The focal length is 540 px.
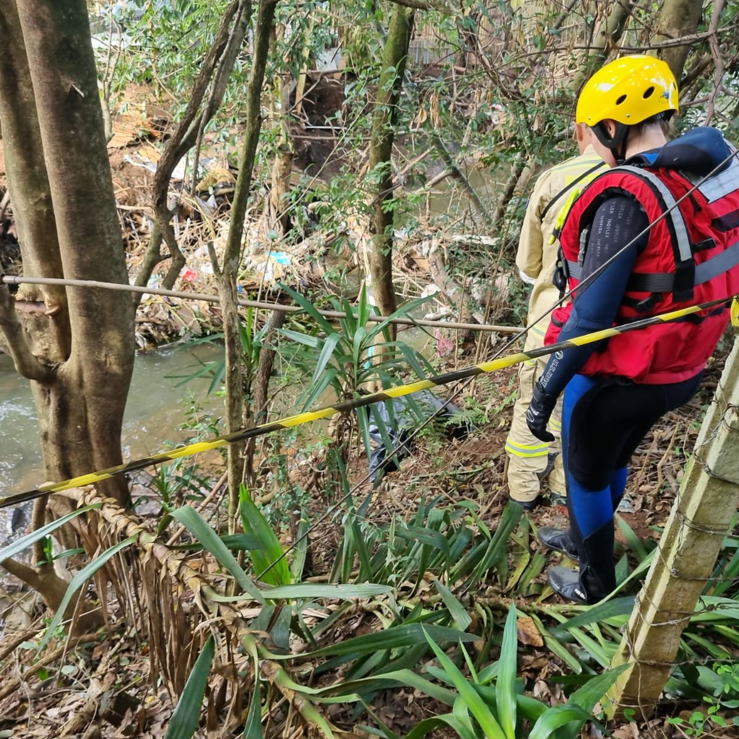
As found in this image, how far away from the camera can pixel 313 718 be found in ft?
3.48

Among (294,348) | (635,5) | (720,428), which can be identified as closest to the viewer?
(720,428)

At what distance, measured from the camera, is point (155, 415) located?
516 cm

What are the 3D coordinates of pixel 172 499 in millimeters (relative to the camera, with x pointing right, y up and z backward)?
(-943, -621, -2580)

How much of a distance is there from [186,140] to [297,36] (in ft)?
6.64

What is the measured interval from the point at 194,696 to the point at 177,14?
3546 mm

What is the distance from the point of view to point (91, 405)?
2109mm

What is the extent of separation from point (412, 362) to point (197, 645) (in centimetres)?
114

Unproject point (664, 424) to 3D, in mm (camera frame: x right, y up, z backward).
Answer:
(1649, -308, -3008)

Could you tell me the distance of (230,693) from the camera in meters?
1.42

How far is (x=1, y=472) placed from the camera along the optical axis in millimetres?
4391

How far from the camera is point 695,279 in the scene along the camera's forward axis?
1.39m

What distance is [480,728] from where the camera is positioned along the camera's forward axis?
1.23 meters

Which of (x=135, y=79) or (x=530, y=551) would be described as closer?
(x=530, y=551)

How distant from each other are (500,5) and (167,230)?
2063mm

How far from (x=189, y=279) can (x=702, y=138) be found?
603 centimetres

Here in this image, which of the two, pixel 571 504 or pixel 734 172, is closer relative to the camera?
pixel 734 172

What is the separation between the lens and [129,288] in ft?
6.03

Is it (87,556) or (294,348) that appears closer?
(87,556)

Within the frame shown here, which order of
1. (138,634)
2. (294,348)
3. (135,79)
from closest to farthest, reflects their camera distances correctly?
(138,634) < (294,348) < (135,79)

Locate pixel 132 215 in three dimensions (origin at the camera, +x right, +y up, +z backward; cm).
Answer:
(-335, 218, -762)

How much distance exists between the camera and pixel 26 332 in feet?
7.12

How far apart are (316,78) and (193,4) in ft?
16.4
